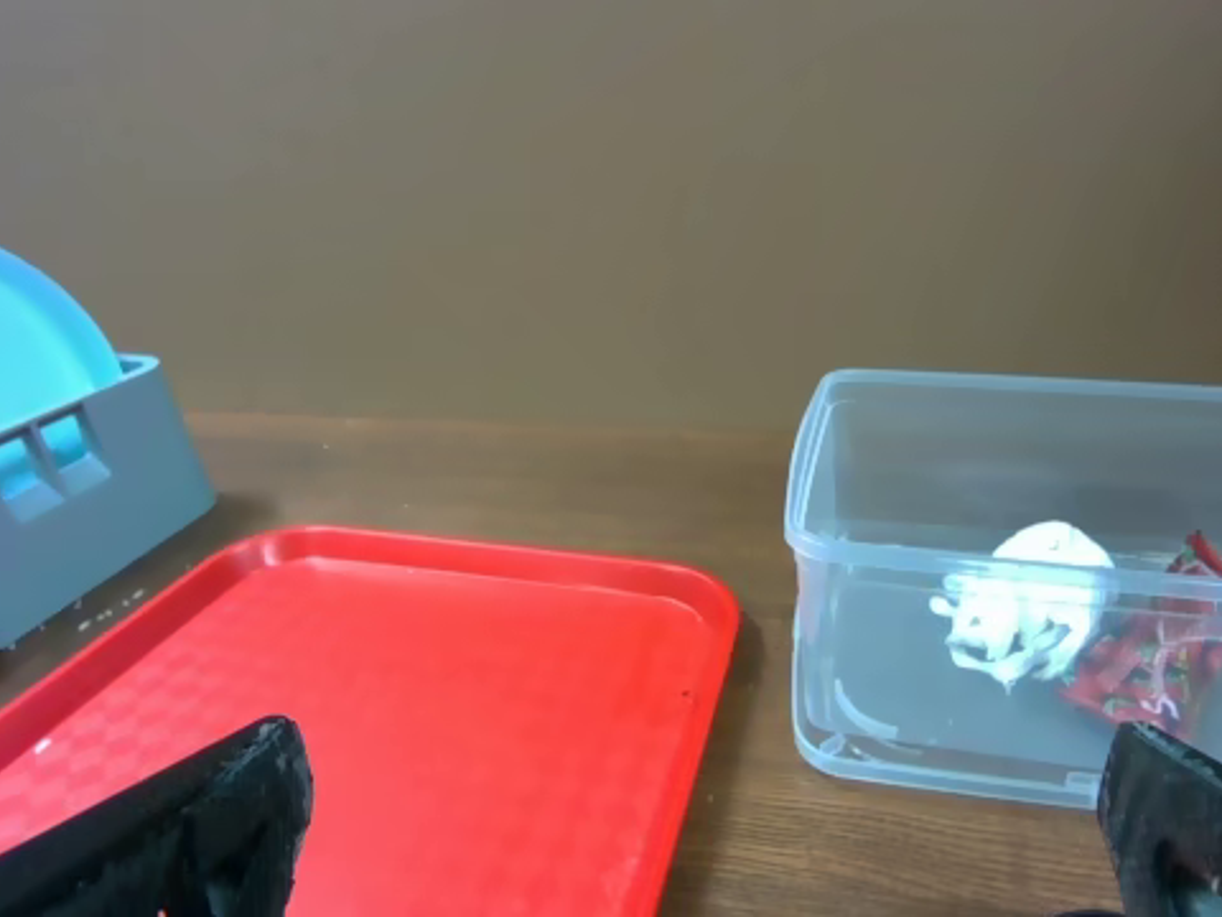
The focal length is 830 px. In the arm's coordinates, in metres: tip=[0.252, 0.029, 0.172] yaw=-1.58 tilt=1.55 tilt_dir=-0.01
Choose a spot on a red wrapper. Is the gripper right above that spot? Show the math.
Red wrapper: at (1146, 673)
Where the gripper would land: below the picture
Gap right in the picture ≈ 0.149 m
Gap up in the picture ≈ 0.153 m
Picture right, in the arm's axes = (cos(yaw), sin(yaw)) = (cos(-1.58), sin(-1.58)) = (-0.009, -1.000)
Picture up, in the arm's axes = (-sin(yaw), cos(yaw)) = (1.000, -0.009)
Move = gap right × picture right + gap up × picture up = 0.149 × (-0.009, -1.000) + 0.153 × (1.000, -0.009) = (0.152, -0.150) m
Goal = tip + move = (0.252, 0.029) + (0.152, -0.150) = (0.404, -0.121) m
Distance to move = √(0.152² + (-0.150)²) = 0.214 m
Lined up (within 0.02 m)? 0.214 ≥ 0.02, so no
